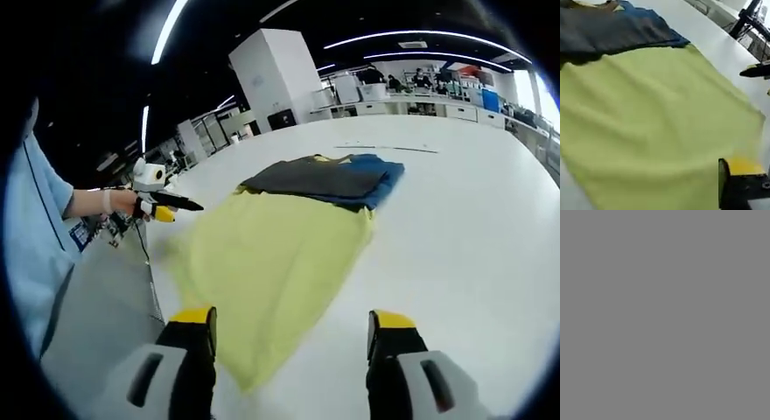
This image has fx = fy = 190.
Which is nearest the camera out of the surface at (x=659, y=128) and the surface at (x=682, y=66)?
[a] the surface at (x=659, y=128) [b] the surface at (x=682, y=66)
a
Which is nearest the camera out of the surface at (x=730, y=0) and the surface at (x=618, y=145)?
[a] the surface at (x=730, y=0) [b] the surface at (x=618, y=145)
b
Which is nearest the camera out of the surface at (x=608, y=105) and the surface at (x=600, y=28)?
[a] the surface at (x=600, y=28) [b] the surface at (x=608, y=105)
b
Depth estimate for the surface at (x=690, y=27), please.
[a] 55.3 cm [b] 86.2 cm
a
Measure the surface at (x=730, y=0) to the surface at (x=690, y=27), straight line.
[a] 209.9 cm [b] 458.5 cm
b
